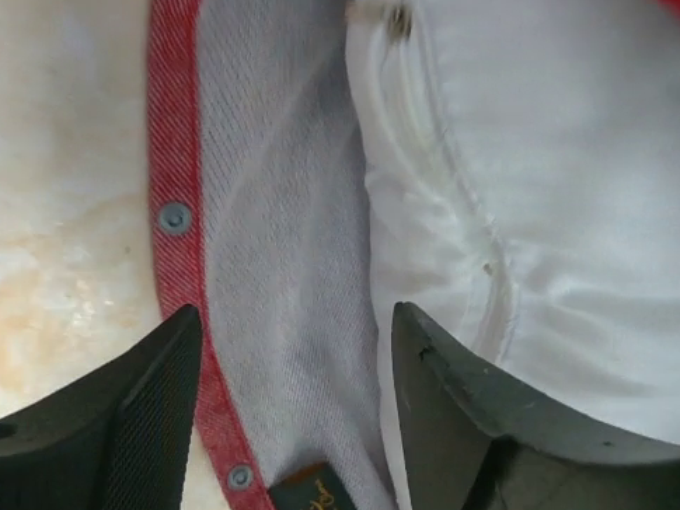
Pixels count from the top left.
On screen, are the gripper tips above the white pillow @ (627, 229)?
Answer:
No.
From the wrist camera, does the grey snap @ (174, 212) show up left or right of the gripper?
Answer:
Going by the photo, left.
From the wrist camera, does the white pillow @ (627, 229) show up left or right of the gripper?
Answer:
Going by the photo, right.
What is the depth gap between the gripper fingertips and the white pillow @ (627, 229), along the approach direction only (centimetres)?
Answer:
Estimated 6.5 centimetres.
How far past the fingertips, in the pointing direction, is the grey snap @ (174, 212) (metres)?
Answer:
The grey snap @ (174, 212): 0.069 metres.
